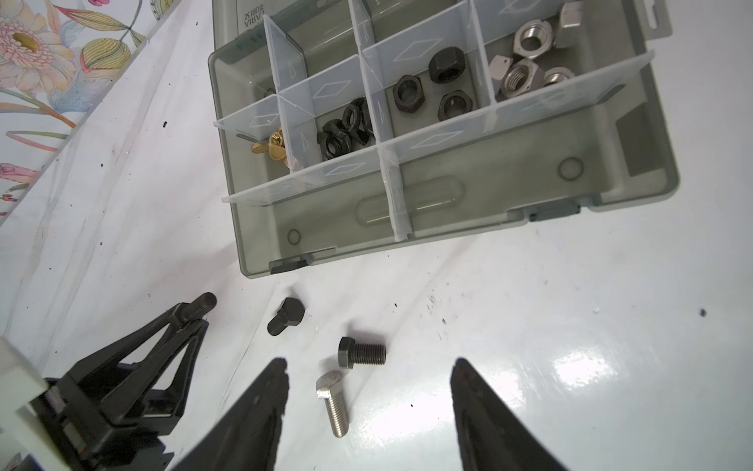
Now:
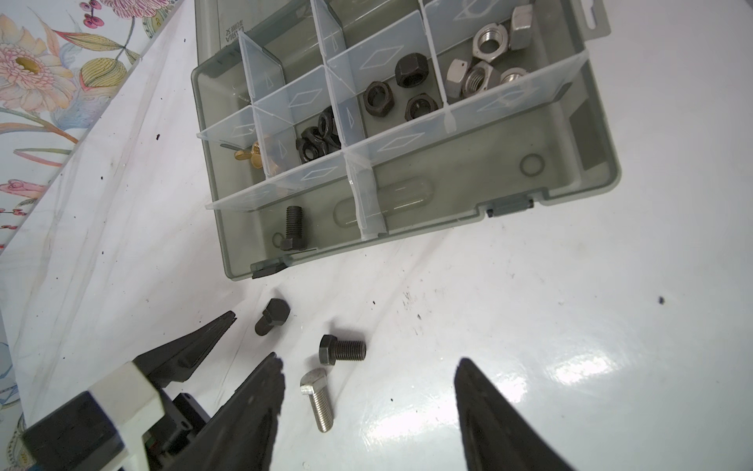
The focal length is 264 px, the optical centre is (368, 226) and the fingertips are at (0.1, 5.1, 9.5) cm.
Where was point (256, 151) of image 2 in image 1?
[275, 143]
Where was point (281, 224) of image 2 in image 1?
[298, 221]
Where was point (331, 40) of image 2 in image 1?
[363, 28]
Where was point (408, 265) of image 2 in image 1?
[434, 268]
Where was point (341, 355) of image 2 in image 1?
[360, 358]
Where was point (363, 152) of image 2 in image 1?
[394, 148]
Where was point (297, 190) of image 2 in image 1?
[317, 185]
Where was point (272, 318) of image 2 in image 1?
[288, 318]
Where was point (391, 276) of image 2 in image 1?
[416, 278]
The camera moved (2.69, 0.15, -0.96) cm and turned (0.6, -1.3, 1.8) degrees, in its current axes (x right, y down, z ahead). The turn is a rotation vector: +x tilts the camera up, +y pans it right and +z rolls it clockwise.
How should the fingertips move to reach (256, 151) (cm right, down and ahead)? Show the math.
Same point in image 1: (275, 143)
Lens distortion: small
Corrected for the turn = (275, 143) rotated by (-0.6, 1.3, -1.8) degrees = (279, 149)
Shift in x = 279 - 256 = 23 px
Pixels from centre = 279 - 368 = -89 px
Depth = (focal length × move right - pixels from centre × move ahead) / shift = (264 × 2.69 - (-89) × (-0.96)) / 23 = (710.16 - 85.44) / 23 = 624.72 / 23 = 27.2 cm
Right of the camera ≈ -11.5 cm
Down from the camera ≈ -7.2 cm
From the fingertips = (right, down, depth) - fingertips = (-11.5, -7.2, 27.2) - (0.1, 5.1, 9.5) = (-11.6, -12.3, 17.7) cm
Between the fingers? no
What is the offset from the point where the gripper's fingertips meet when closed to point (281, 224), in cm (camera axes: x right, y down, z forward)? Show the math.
Same point in image 1: (298, 221)
Lens distortion: small
Corrected for the turn = (298, 221) rotated by (-0.6, 1.3, -1.8) degrees = (304, 226)
Shift in x = 304 - 281 = 23 px
Pixels from centre = 304 - 368 = -64 px
Depth = (focal length × move right - pixels from centre × move ahead) / shift = (264 × 2.69 - (-64) × (-0.96)) / 23 = (710.16 - 61.44) / 23 = 648.72 / 23 = 28.2 cm
Right of the camera = (x - centre x) × depth / focal length = (281 - 368) × 28.2 / 264 = -9.3 cm
Down from the camera = (y - centre y) × depth / focal length = (224 - 226) × 28.2 / 264 = -0.2 cm
From the fingertips = (right, down, depth) - fingertips = (-9.3, -0.2, 28.2) - (0.1, 5.1, 9.5) = (-9.4, -5.3, 18.7) cm
Between the fingers? no
